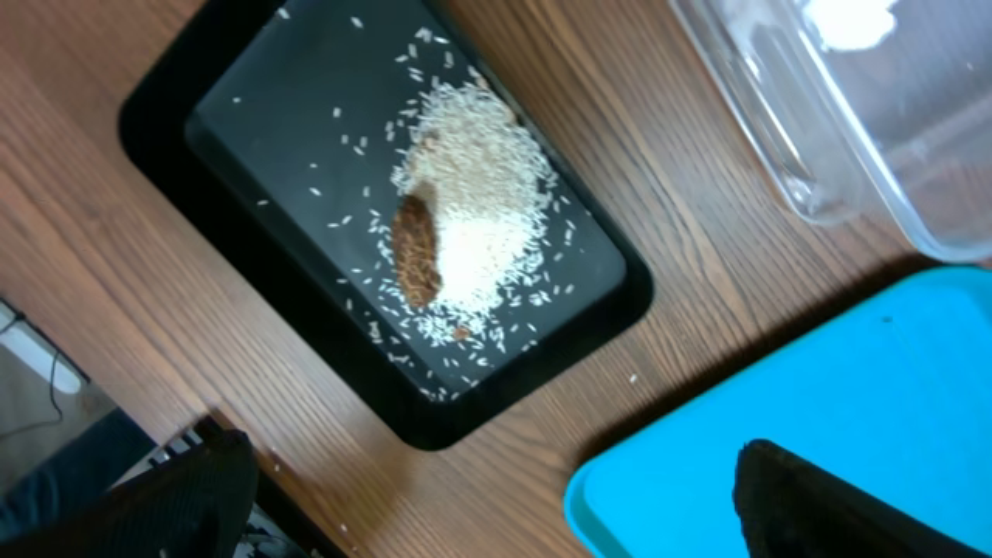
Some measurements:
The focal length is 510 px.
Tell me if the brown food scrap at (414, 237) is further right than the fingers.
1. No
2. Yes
1.

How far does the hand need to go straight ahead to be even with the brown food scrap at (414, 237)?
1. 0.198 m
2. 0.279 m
1.

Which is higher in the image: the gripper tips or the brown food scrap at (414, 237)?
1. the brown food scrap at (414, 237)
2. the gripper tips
1.

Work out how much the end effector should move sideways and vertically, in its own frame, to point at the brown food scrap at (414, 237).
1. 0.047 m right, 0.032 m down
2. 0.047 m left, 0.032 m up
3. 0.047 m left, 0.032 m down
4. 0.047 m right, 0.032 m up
3.

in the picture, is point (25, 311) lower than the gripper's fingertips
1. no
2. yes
1.

